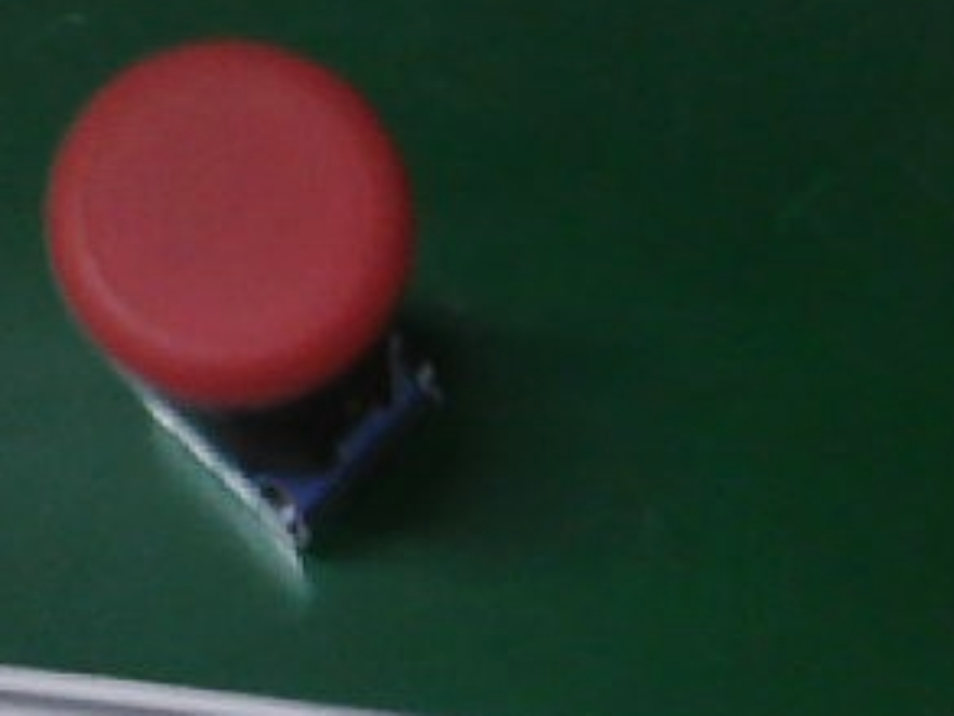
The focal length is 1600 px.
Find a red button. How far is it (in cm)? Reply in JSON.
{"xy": [229, 209], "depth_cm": 16.6}
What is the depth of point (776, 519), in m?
0.242
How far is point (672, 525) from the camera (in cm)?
24.2
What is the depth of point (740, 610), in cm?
24.0
